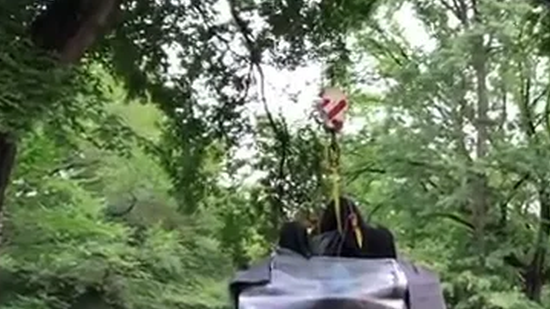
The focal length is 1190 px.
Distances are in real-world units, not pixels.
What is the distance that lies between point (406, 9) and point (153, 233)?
300 inches

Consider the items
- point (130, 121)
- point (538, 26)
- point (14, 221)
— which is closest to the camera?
point (538, 26)

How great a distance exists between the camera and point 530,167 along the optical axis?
22923mm

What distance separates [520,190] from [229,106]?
31.5 feet

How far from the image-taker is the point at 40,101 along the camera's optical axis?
10206 millimetres

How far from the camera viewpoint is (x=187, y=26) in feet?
51.5

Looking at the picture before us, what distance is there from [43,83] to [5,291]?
10.8 metres

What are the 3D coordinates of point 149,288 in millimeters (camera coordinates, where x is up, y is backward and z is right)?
(-2400, -21580, -2241)

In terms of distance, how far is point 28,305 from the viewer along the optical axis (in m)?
20.3

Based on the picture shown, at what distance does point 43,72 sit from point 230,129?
5.82 m

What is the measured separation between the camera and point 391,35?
86.6 feet

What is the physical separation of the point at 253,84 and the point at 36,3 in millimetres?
3726

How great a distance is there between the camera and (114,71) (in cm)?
1564

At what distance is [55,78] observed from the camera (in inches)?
411

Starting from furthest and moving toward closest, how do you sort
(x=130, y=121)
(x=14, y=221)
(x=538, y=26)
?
(x=130, y=121) > (x=14, y=221) > (x=538, y=26)

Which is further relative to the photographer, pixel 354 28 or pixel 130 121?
pixel 130 121

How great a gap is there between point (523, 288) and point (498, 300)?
315cm

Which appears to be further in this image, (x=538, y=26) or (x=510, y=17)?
(x=510, y=17)

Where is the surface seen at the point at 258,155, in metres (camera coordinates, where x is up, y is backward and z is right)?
(-0.01, -16.34, -0.23)

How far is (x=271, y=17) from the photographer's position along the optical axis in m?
15.5

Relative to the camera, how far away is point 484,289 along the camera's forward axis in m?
21.8

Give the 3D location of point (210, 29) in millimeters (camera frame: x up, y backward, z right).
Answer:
(1643, -15817, -842)
